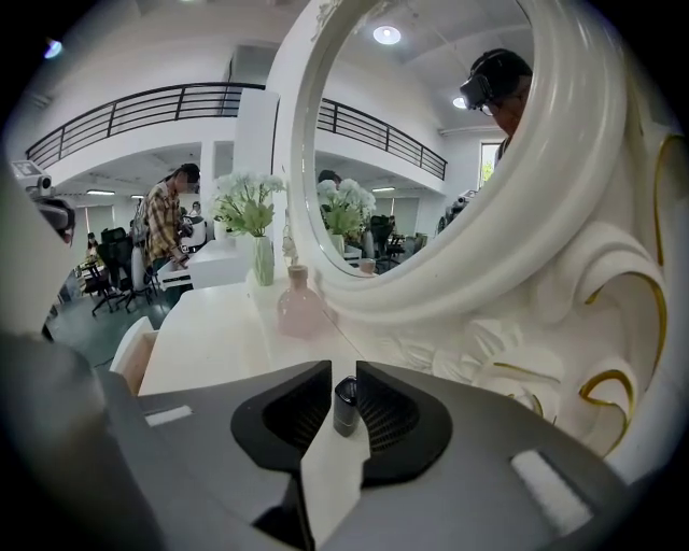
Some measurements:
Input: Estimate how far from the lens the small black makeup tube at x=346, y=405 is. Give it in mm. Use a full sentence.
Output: In camera coordinates, the small black makeup tube at x=346, y=405 has a depth of 109 mm.
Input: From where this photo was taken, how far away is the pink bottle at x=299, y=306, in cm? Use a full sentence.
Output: The estimated depth of the pink bottle at x=299, y=306 from the camera is 25.2 cm.
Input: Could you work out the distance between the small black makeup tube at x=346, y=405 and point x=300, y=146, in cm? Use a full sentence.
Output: Measured point to point, the small black makeup tube at x=346, y=405 and point x=300, y=146 are 50.4 cm apart.
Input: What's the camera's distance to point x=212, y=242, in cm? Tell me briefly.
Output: The distance between the lens and point x=212, y=242 is 150.7 cm.
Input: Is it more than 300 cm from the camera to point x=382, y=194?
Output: Yes.
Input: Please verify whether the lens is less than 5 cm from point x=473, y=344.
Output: No.
